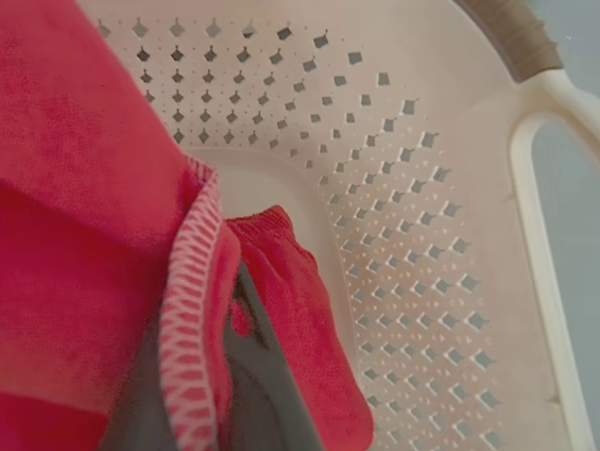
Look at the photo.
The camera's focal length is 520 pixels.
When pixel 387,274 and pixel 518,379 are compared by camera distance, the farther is pixel 387,274.
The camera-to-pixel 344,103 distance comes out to one hundred sixty-five millimetres.
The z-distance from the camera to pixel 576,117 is one hundred nineteen millimetres.
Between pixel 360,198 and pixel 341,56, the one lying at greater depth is pixel 360,198.
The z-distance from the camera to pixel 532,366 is one hundred forty-three millimetres.
